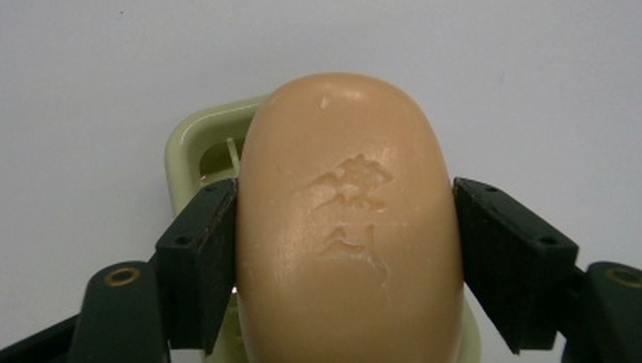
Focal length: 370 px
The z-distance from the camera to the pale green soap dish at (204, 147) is 5.7 inches.
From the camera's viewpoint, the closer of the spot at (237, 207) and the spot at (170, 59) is the spot at (237, 207).
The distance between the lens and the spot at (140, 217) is 6.1 inches.
